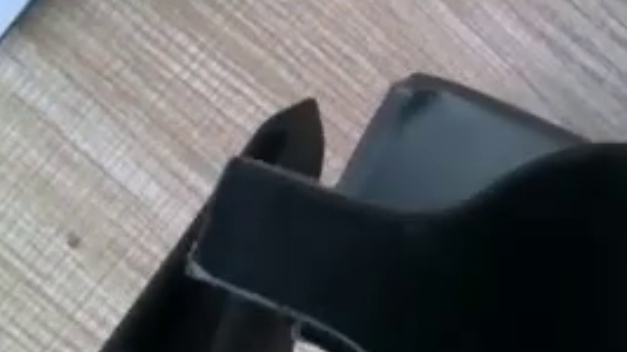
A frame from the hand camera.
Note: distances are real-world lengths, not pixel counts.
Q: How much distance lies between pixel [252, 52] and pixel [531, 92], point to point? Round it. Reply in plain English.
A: Pixel [252, 52] and pixel [531, 92] sit about 6 centimeters from each other.
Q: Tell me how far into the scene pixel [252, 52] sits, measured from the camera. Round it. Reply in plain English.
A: Pixel [252, 52] sits 17 centimeters from the camera.
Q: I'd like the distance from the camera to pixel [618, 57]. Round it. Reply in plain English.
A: Seen from the camera, pixel [618, 57] lies at a depth of 16 centimeters.
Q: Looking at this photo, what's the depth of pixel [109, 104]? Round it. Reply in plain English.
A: The distance between the lens and pixel [109, 104] is 18 centimeters.
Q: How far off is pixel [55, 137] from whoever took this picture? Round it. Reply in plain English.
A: Pixel [55, 137] lies at roughly 18 centimeters from the camera.
